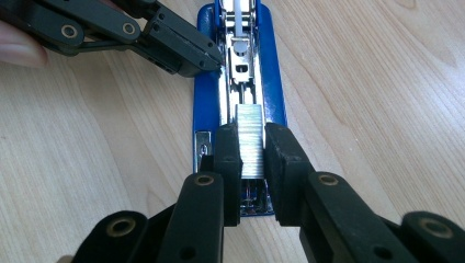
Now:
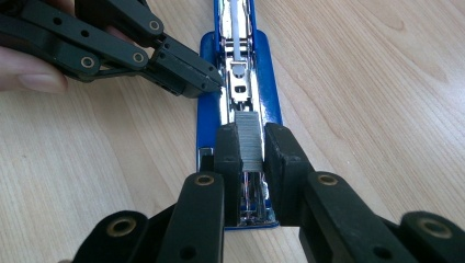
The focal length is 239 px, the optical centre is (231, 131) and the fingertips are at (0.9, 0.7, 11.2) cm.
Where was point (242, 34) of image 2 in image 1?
[245, 7]
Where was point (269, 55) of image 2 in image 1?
[272, 32]
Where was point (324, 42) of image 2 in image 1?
[330, 19]
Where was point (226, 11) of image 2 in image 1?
out of view
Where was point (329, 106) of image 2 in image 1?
[333, 90]
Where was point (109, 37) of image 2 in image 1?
[94, 3]
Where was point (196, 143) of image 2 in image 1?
[193, 126]
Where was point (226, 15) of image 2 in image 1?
out of view
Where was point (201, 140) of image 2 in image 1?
[198, 123]
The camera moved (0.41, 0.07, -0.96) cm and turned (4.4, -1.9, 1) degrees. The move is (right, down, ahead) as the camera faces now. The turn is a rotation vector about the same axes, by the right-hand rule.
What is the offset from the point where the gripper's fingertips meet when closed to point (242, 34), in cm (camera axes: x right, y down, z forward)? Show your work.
In image 1: (245, 7)
Lens distortion: small
With the camera's turn undone = (245, 7) rotated by (-4.4, 1.9, -1) degrees = (250, 29)
Disparity in x = 250 - 242 = 8 px, too small to triangulate
Estimated depth ≈ 14.5 cm
Right of the camera = (x - centre x) × depth / focal length = (242 - 231) × 14.5 / 239 = 0.7 cm
Down from the camera = (y - centre y) × depth / focal length = (34 - 131) × 14.5 / 239 = -5.9 cm
Offset = (right, down, depth) - fingertips = (0.7, -5.9, 14.5) - (0.9, 0.7, 11.2) = (-0.2, -6.6, 3.3) cm
Between the fingers? no
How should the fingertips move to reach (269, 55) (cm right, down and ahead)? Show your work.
In image 1: (272, 32)
Lens distortion: small
With the camera's turn undone = (272, 32) rotated by (-4.4, 1.9, -1) degrees = (277, 52)
Disparity in x = 277 - 269 = 8 px, too small to triangulate
Estimated depth ≈ 16.7 cm
Right of the camera = (x - centre x) × depth / focal length = (269 - 231) × 16.7 / 239 = 2.7 cm
Down from the camera = (y - centre y) × depth / focal length = (55 - 131) × 16.7 / 239 = -5.3 cm
Offset = (right, down, depth) - fingertips = (2.7, -5.3, 16.7) - (0.9, 0.7, 11.2) = (1.8, -6.0, 5.5) cm
Between the fingers? no
